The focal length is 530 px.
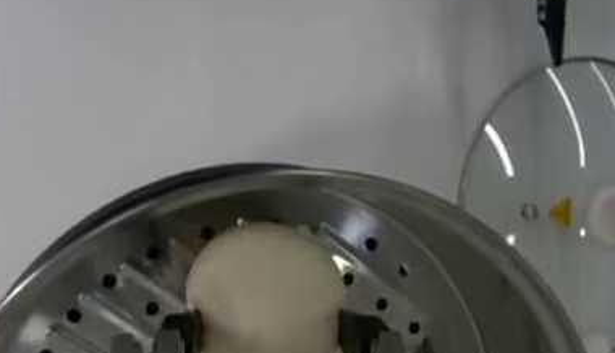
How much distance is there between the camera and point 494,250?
0.767 ft

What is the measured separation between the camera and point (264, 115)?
0.433 meters

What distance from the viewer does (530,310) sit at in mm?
245

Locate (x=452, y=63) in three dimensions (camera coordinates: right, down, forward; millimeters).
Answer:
(128, -100, 499)

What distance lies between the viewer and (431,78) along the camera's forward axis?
0.491 meters

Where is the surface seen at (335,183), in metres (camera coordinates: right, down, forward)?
(0.011, 0.003, 0.231)

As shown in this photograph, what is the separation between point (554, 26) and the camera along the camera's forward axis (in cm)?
43.0

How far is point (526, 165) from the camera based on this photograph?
1.713ft

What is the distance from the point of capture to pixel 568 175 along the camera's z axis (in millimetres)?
536

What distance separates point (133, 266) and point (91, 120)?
17.7 cm

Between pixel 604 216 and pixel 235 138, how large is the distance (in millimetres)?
349

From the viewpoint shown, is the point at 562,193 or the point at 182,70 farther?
the point at 562,193

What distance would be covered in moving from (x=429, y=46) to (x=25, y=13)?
0.335m

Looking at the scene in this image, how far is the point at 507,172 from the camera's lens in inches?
20.23

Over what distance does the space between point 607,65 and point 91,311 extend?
21.27 inches
